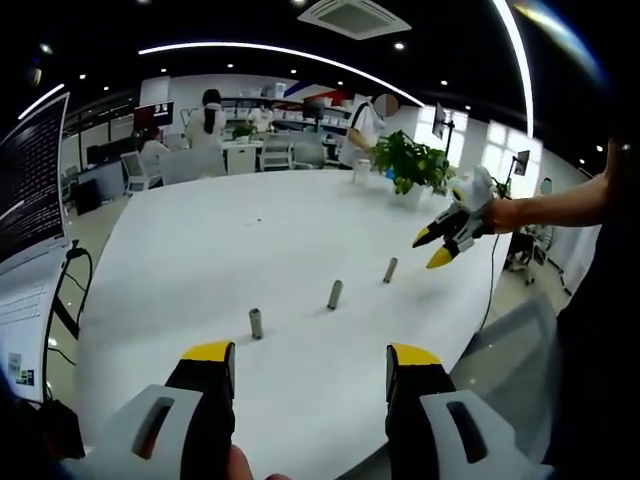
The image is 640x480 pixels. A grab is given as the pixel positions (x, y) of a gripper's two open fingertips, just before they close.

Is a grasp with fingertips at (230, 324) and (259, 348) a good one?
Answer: No

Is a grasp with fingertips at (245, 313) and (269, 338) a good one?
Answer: Yes

